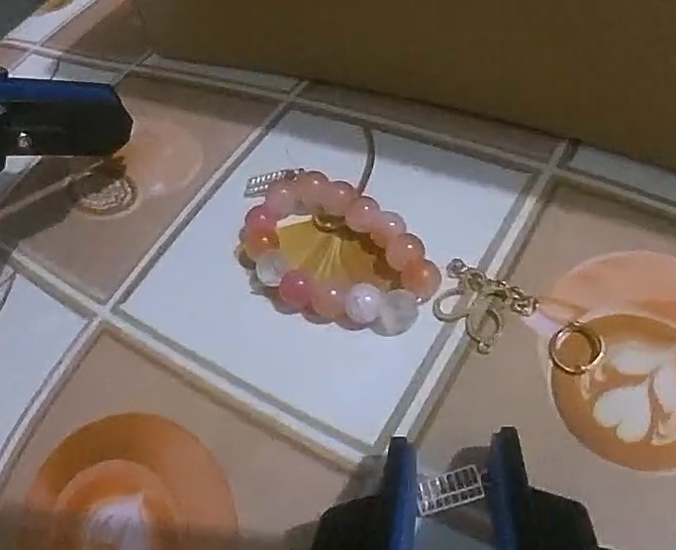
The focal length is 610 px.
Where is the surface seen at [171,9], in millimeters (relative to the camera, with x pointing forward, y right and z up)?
(223, -70, 105)

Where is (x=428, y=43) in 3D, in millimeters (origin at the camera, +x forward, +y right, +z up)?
(172, 25, 69)

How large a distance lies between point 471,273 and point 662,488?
0.234 feet

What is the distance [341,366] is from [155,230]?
8.3 centimetres

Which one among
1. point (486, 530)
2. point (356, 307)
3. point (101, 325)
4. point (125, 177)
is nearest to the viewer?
point (486, 530)

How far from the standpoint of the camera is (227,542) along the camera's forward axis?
0.415ft

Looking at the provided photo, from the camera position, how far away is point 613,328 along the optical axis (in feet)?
0.44

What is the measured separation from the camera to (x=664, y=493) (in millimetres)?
109

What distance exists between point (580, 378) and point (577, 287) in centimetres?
2.5

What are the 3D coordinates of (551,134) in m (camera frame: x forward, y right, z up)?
(0.176, 0.065, 0.044)

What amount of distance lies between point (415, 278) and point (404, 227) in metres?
0.02

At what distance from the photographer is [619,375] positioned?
127 millimetres

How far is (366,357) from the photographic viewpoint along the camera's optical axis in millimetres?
146

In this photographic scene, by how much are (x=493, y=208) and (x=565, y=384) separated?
0.06m

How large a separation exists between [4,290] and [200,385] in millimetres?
96

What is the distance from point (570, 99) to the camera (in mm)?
158

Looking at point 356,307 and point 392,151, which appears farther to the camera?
point 392,151

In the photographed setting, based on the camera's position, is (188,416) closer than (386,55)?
Yes

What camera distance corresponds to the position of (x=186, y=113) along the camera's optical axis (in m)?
0.23

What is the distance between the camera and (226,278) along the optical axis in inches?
6.75

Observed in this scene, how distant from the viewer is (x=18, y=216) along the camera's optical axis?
215 mm

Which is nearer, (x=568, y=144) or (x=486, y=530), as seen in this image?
(x=486, y=530)

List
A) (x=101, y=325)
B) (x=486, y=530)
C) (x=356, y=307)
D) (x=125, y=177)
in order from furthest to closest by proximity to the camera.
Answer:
(x=125, y=177), (x=101, y=325), (x=356, y=307), (x=486, y=530)
